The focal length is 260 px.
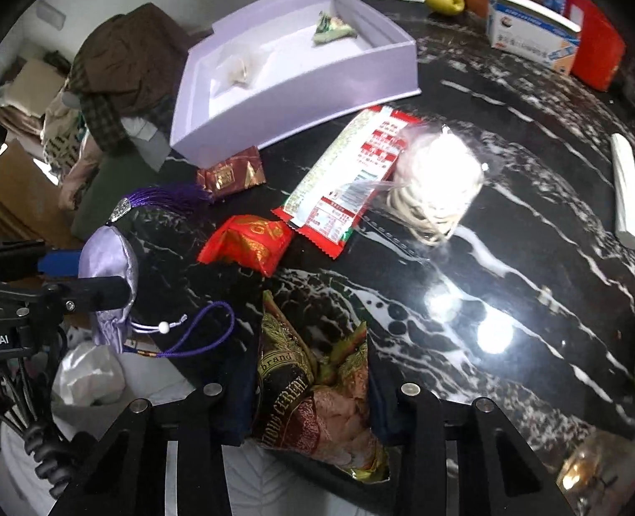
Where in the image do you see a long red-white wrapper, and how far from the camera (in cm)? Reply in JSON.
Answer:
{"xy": [351, 174], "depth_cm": 17.4}

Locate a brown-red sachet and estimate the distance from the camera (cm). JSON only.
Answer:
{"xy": [230, 174], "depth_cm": 20.9}

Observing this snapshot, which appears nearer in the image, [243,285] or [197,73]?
[243,285]

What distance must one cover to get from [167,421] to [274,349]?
1.84 inches

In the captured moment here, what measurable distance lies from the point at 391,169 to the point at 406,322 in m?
0.104

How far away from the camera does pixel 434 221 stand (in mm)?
148

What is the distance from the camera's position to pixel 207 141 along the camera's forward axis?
0.624 feet

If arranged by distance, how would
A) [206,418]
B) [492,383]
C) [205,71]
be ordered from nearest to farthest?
[206,418] → [492,383] → [205,71]

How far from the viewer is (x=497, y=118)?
15.8cm

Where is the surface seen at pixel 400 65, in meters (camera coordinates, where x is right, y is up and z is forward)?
(0.066, 0.153, 0.154)

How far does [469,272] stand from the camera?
0.477 feet

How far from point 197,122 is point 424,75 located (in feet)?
0.779

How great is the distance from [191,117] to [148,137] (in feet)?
2.100

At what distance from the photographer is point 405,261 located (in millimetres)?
160

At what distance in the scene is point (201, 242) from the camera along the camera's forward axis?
0.704 feet

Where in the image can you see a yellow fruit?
(444, 0)

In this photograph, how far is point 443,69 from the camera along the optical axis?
0.183 meters

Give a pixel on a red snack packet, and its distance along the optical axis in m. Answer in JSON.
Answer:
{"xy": [250, 246], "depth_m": 0.163}

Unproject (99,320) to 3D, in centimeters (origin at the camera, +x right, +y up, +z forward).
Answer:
(-12.6, -3.4, 10.5)

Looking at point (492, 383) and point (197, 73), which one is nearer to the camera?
point (492, 383)

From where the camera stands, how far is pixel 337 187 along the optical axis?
175 mm
